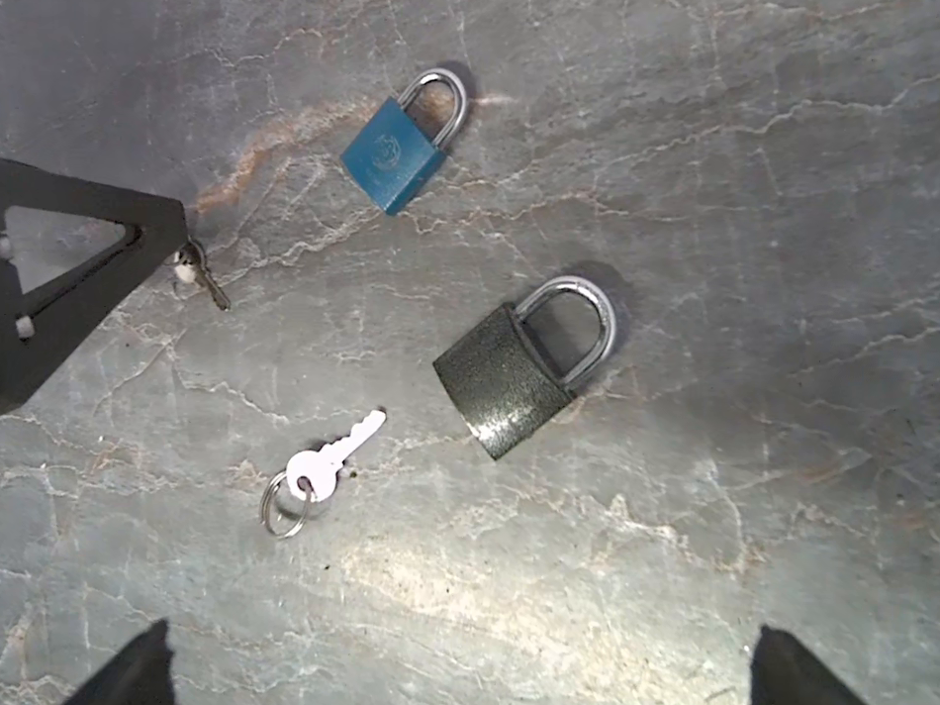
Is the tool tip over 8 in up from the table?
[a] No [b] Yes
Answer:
[a] No
